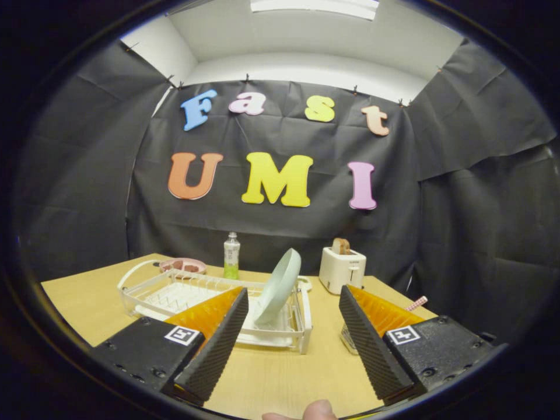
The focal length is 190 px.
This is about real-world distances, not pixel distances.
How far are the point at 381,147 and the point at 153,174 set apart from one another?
1303 mm

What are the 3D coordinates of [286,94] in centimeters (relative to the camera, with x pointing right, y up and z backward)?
(2.0, 79.4, -91.6)

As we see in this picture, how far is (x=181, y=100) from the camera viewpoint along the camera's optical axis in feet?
3.027

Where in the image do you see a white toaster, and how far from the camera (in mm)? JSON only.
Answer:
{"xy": [343, 269], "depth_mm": 575}

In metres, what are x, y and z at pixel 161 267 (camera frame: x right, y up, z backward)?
(-0.478, -0.253, -0.601)

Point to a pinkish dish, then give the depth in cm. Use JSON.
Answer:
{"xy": [184, 265], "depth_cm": 70.8}

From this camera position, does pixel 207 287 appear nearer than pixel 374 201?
Yes

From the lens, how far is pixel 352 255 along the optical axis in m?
0.611

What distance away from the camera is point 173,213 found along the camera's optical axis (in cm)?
87.3

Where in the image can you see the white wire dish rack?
[211, 291]

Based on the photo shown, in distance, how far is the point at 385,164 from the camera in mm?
878

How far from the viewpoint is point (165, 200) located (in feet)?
2.869

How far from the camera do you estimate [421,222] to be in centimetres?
84.6

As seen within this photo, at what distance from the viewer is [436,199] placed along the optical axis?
28.40 inches

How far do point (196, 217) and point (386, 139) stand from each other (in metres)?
1.152

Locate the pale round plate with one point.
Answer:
(279, 285)

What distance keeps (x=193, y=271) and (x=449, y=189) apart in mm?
1238

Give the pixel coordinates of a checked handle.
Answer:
(416, 303)

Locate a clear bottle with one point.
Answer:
[231, 256]

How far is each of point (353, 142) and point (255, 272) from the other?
915 millimetres

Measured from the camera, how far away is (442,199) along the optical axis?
0.675 meters

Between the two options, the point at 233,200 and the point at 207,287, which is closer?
the point at 207,287
